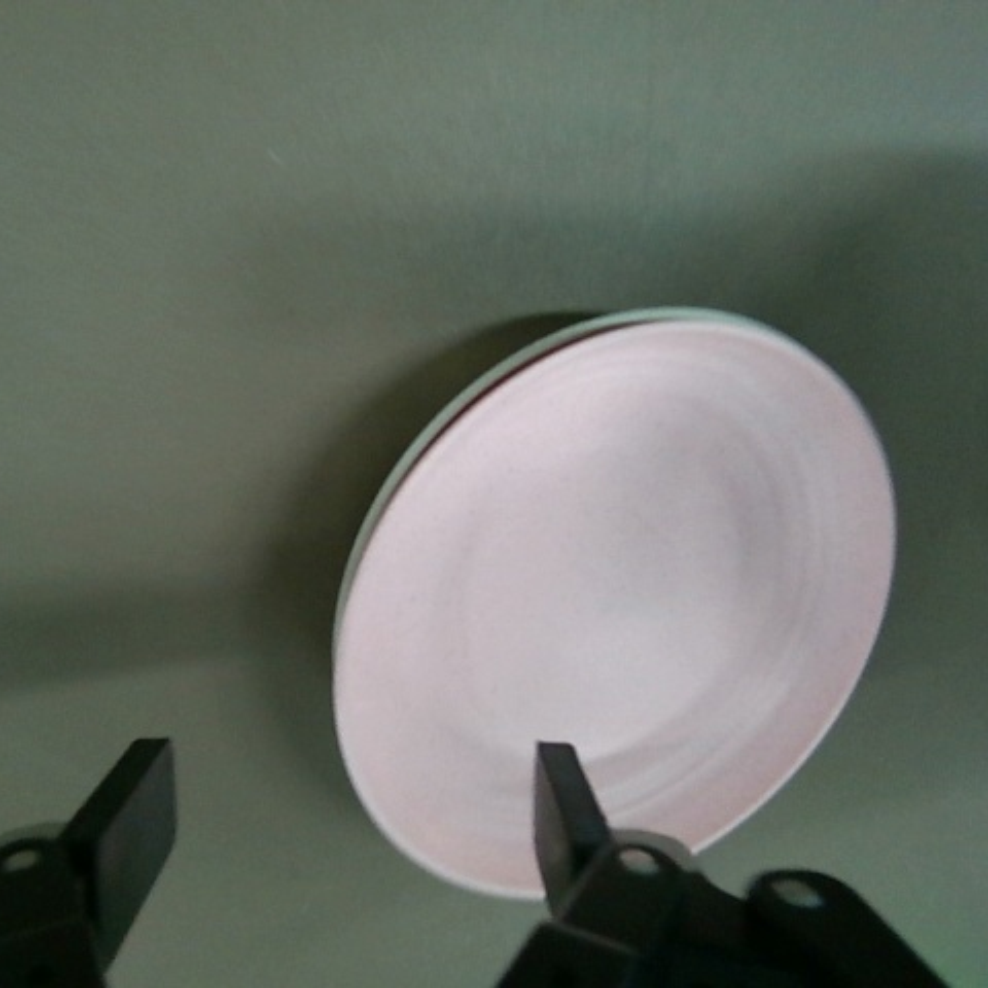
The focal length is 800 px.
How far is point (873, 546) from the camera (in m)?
0.265
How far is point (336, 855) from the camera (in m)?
0.282
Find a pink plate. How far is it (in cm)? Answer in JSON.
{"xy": [622, 595], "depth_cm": 26.4}
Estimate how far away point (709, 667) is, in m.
0.282
